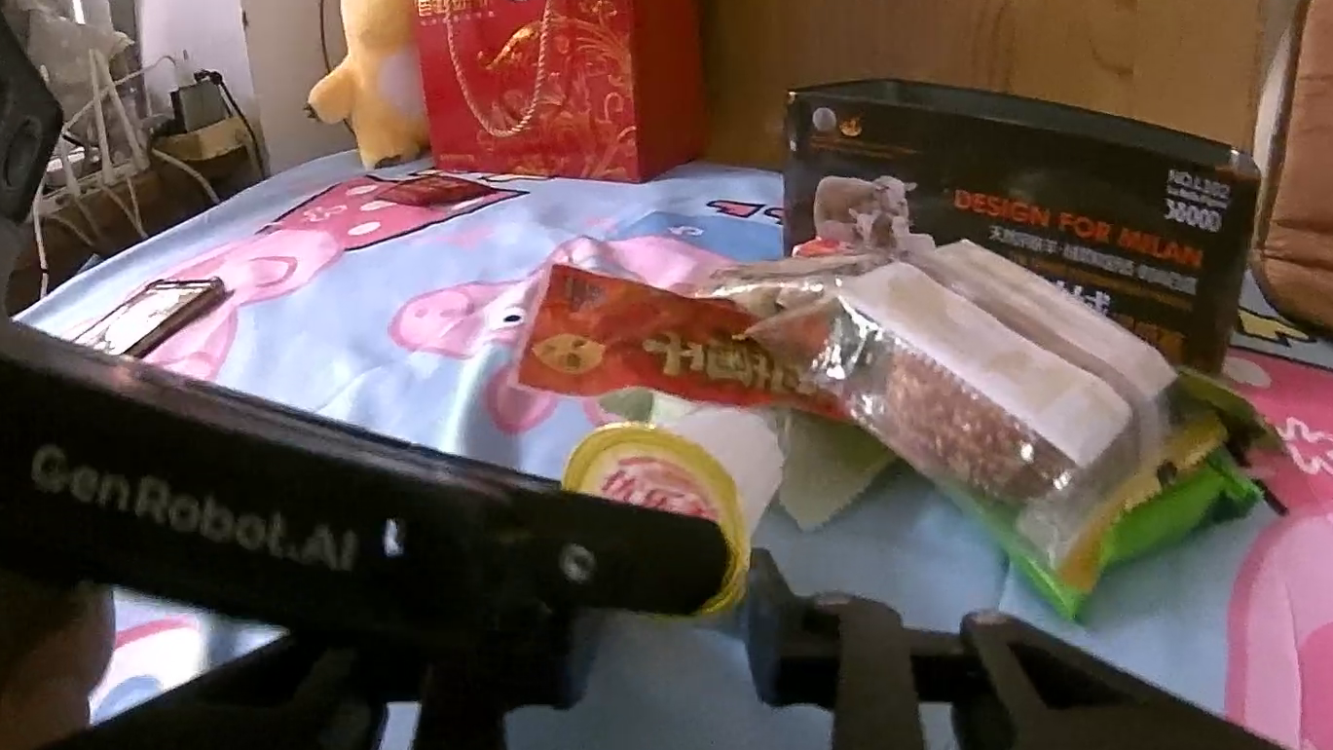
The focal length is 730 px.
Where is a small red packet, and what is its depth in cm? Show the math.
Pixel: (601, 333)
Edges: (531, 323), (797, 373)
Size in pixels = √((797 - 531)² + (373 - 323)²) = 271 px
Actual size ≈ 7.6 cm
Depth = focal length × actual size / size in pixels = 730 × 7.6 / 271 = 20.5 cm
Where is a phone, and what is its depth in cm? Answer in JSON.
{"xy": [158, 311], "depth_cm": 33.4}
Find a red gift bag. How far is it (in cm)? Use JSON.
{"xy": [579, 78], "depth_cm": 47.5}
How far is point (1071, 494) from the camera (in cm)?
13.9
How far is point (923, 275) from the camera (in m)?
0.188
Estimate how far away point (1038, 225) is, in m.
0.245
